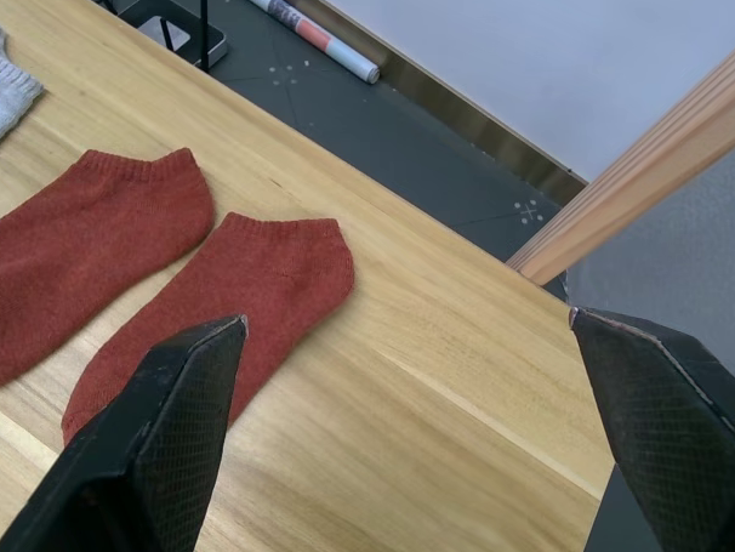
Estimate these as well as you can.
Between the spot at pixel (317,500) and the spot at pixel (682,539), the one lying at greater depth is the spot at pixel (317,500).
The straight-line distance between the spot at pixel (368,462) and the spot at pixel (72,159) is 24.9 cm.
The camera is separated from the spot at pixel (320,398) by 24.7 cm.
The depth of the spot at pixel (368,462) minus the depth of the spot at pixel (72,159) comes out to -4.9 cm.
